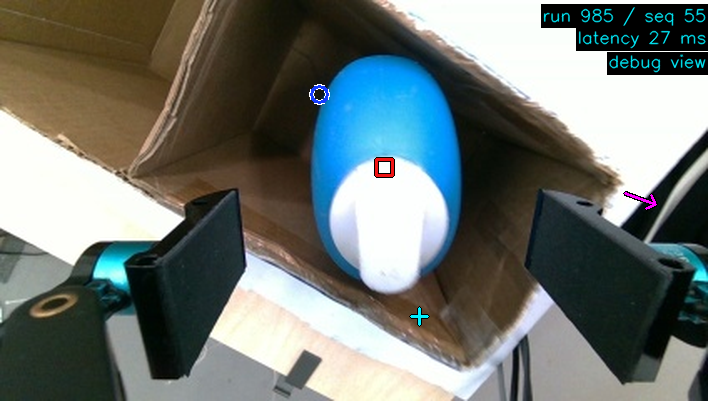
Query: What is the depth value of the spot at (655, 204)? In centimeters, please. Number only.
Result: 38.3
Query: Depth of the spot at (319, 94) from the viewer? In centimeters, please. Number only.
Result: 27.7
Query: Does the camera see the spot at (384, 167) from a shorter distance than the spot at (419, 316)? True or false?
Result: true
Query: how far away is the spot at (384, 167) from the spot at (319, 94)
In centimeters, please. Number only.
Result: 19.7
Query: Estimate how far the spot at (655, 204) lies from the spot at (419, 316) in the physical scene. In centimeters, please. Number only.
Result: 36.8
